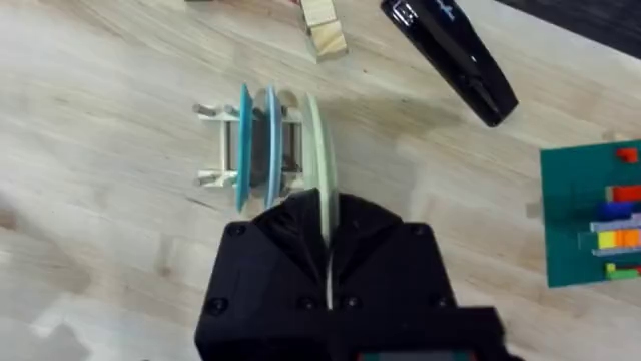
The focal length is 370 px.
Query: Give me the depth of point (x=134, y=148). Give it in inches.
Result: about 15.3 inches
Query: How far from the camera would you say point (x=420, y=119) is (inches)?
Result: about 16.0 inches
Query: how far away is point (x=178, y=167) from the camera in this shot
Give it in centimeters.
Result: about 39.3 centimeters
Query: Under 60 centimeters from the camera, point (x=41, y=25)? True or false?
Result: true
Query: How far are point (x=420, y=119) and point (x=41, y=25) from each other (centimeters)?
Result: about 40.6 centimeters
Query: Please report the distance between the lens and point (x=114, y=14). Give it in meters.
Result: about 0.377 meters
